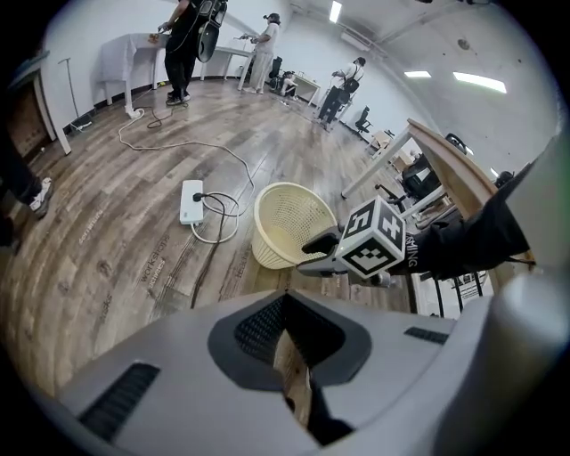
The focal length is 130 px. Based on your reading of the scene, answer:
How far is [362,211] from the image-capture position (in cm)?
17.2

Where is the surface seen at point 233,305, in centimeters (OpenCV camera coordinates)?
(-3.2, 5.3, 7.7)

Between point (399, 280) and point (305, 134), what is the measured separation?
190.6 centimetres

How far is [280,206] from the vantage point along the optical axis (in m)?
0.470

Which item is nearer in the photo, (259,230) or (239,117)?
(259,230)

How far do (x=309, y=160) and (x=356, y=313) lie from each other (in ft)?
4.209

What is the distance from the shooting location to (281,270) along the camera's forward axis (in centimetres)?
53.7

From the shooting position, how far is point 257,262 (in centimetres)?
51.3

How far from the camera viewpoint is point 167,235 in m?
0.409

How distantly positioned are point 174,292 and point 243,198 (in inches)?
19.37

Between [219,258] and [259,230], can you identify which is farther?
[219,258]

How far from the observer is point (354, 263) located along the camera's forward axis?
0.531 feet

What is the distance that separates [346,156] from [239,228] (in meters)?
2.025

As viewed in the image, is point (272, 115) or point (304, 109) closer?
point (272, 115)

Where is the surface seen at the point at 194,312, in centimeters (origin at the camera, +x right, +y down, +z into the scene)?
(-5.3, 5.3, 6.4)

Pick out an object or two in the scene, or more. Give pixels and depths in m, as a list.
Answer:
- wastebasket [289,223]: 0.509 m
- white power strip [192,202]: 0.486 m

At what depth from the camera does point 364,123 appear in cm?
391.3

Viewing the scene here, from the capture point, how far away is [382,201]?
0.152 meters
